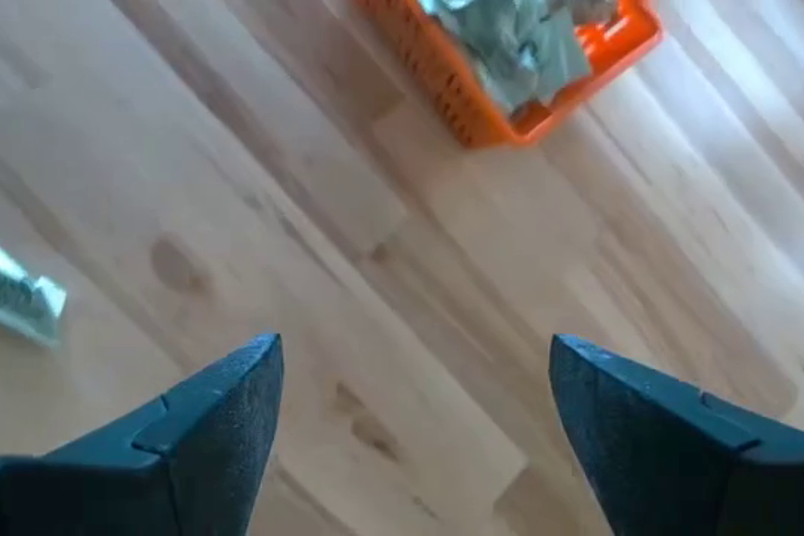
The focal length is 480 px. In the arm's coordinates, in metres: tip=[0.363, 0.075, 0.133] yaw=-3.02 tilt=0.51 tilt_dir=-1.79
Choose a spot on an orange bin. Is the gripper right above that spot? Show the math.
Orange bin: at (618, 42)
Where the gripper would land: (347, 338)
Gap right in the picture ≈ 0.133 m
Gap up in the picture ≈ 0.151 m
Picture right, in the arm's axes = (cos(yaw), sin(yaw)) = (cos(-3.02), sin(-3.02)) = (-0.993, -0.121)
Picture up, in the arm's axes = (-sin(yaw), cos(yaw)) = (0.121, -0.993)
Move = gap right × picture right + gap up × picture up = 0.133 × (-0.993, -0.121) + 0.151 × (0.121, -0.993) = (-0.114, -0.166) m
New position = tip + move = (0.363, 0.075) + (-0.114, -0.166) = (0.249, -0.091) m
Length of the move = √((-0.114)² + (-0.166)²) = 0.201 m
Lined up (within 0.02 m)? 0.201 ≥ 0.02, so no
